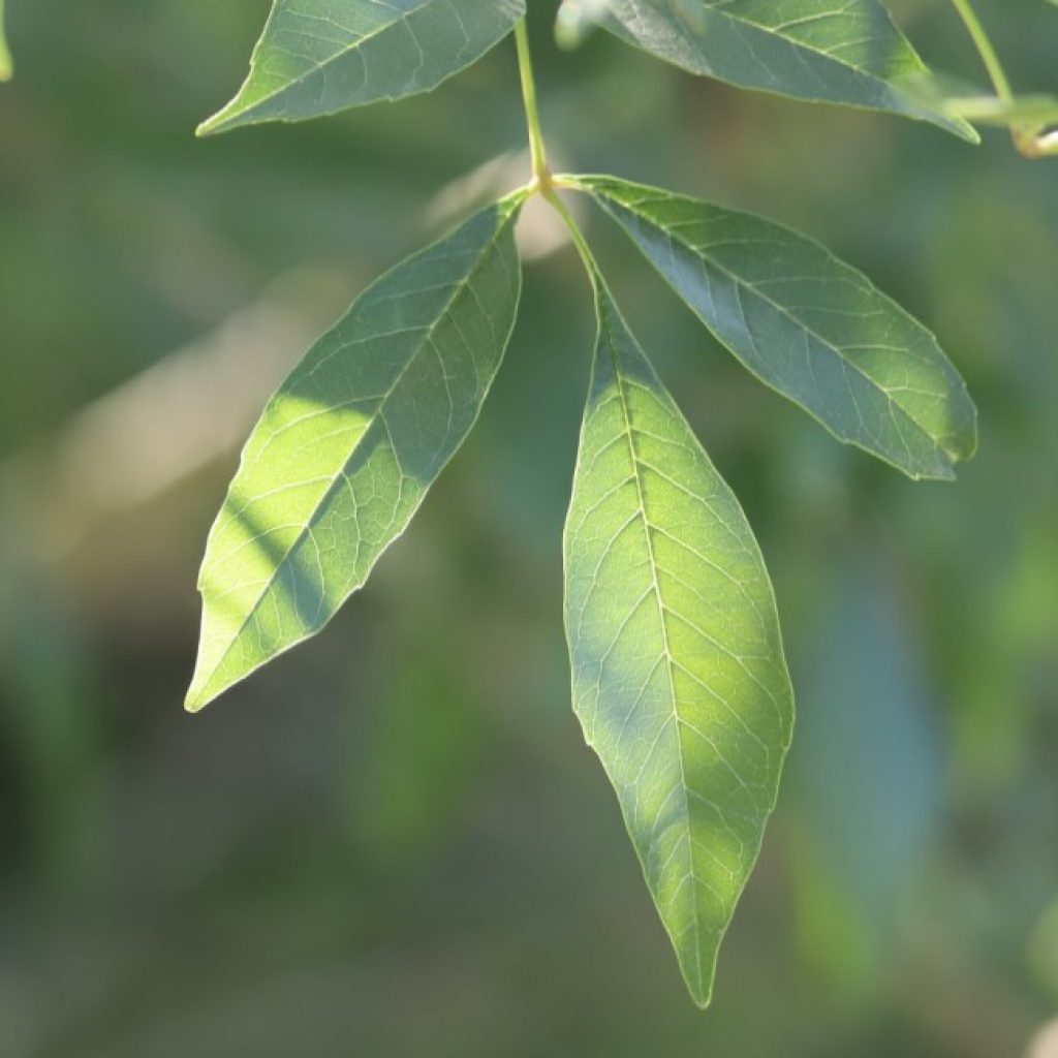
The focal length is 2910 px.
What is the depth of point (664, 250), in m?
0.303
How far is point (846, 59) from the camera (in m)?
0.288
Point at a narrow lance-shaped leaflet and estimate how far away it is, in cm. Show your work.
Pixel: (670, 651)
Endpoints: (601, 280), (707, 1000)
Size in the image = sqrt((707 - 601)^2 + (1000 - 280)^2) = 728 px
True size: about 7.2 cm
Depth = focal length * true size / size in the image = 2910 * 7.2 / 728 = 28.8 cm
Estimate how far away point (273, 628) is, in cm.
28.1
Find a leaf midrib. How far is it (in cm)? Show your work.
Pixel: (341, 473)
Endpoints: (206, 689), (510, 215)
Size in the image = sqrt((510 - 206)^2 + (689 - 215)^2) = 563 px
True size: about 5.6 cm
Depth = focal length * true size / size in the image = 2910 * 5.6 / 563 = 28.9 cm
